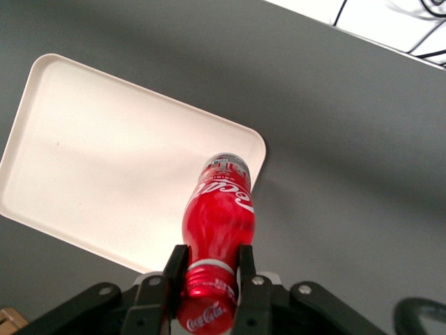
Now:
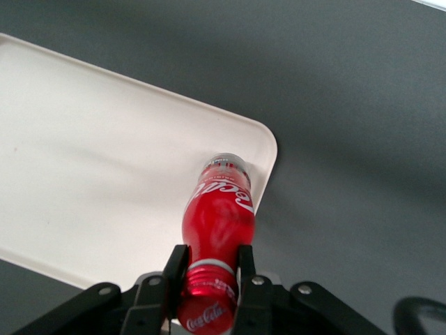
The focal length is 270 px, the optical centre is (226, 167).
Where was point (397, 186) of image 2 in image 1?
[359, 183]
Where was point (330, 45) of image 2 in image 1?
[308, 72]
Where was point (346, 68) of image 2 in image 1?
[320, 90]
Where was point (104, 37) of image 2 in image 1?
[134, 59]
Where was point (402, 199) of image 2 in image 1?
[363, 193]
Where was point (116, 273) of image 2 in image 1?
[132, 246]
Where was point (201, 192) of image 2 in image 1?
moved
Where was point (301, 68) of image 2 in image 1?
[286, 88]
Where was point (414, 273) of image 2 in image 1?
[371, 253]
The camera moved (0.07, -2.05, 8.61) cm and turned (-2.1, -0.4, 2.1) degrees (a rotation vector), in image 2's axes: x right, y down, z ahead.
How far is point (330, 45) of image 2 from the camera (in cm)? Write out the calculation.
Same point in image 1: (308, 72)
Lens distortion: small
Without the rotation = (308, 72) rotated by (2.1, 0.4, -2.1) degrees = (307, 57)
Shift in x = 307 - 330 = -23 px
Pixels from centre = 307 - 226 = 81 px
Depth = (focal length * move right - pixels from centre * move ahead) / shift = (270 * 0.07 - 81 * 8.61) / (-23) = (18.9 - 697.41) / (-23) = -678.51 / (-23) = 29.5 cm
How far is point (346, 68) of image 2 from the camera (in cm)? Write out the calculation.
Same point in image 1: (320, 90)
Lens distortion: small
Without the rotation = (320, 90) rotated by (2.1, 0.4, -2.1) degrees = (320, 75)
Shift in x = 320 - 346 = -26 px
Pixels from centre = 320 - 226 = 94 px
Depth = (focal length * move right - pixels from centre * move ahead) / shift = (270 * 0.07 - 94 * 8.61) / (-26) = (18.9 - 809.34) / (-26) = -790.44 / (-26) = 30.4 cm
